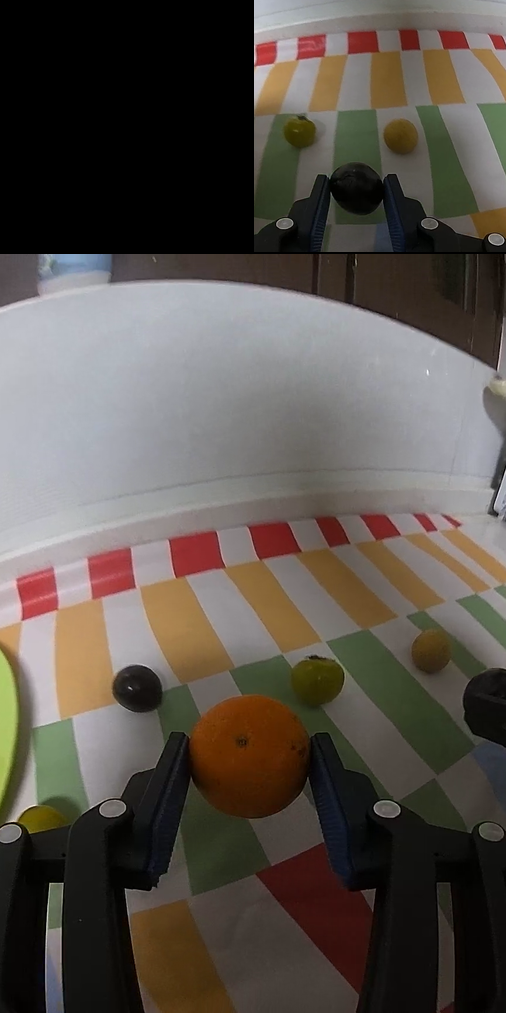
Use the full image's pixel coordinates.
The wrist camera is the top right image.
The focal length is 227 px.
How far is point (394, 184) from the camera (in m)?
0.107
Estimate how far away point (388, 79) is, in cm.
25.8
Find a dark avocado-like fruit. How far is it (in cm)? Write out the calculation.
Position in the image: (357, 192)
Endpoints: (334, 170), (379, 205)
Size in the image = sqrt((379 - 334)^2 + (205 - 170)^2) = 57 px
Real size: about 3.0 cm
Depth = focal length * real size / size in the image = 227 * 3.0 / 57 = 11.9 cm
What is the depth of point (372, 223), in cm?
15.0
